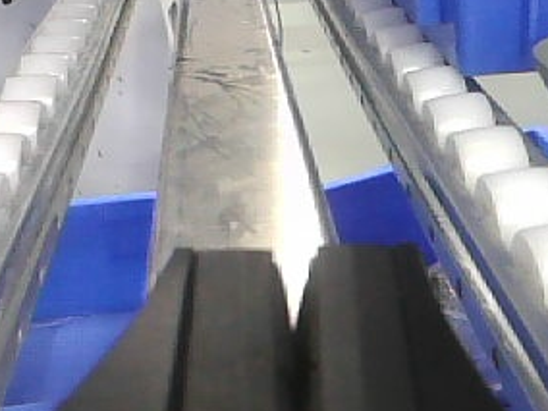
The distance between the lens and the spot at pixel (122, 348) is 9.4 cm.
The vector from the spot at pixel (53, 172) to the spot at pixel (122, 348) has a length of 27.5 cm.
From the viewpoint of this photo, the spot at pixel (53, 172) is 35.9 cm away.
